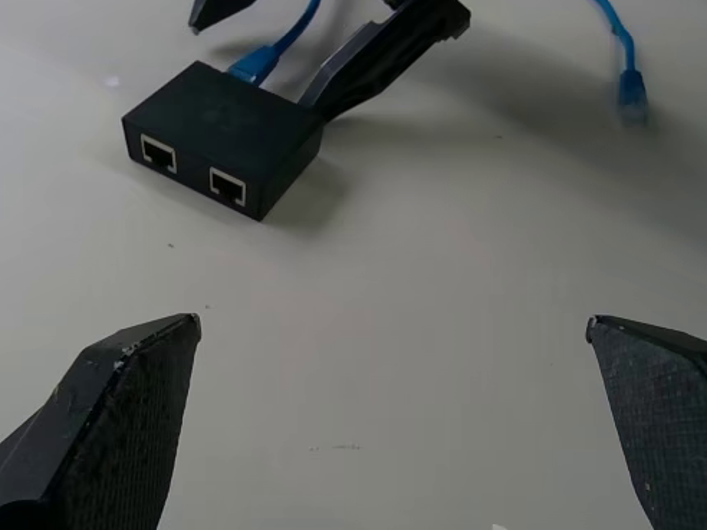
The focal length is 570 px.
[request] Need depth of the surface at (x=305, y=249) from the camera.
[reply] 8 inches.
[request] Estimate depth: the surface at (x=686, y=430).
[reply] 3 inches.
[request] Need to know if the surface at (x=334, y=81) is further from the camera than the surface at (x=131, y=414). Write 1 for yes and 0 for no.
[reply] 1
[request] Tell me how far into the scene the surface at (x=371, y=55) sits, measured from the camera.
[reply] 9 inches.
